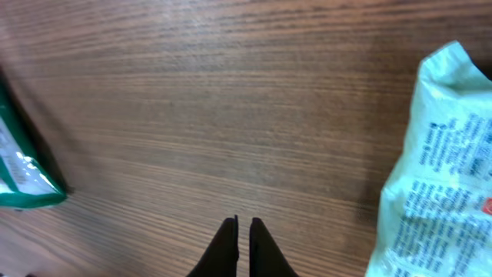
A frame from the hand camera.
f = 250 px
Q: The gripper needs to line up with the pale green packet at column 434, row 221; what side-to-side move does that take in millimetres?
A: right by 73
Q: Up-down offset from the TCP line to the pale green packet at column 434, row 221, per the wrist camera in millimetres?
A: up by 3
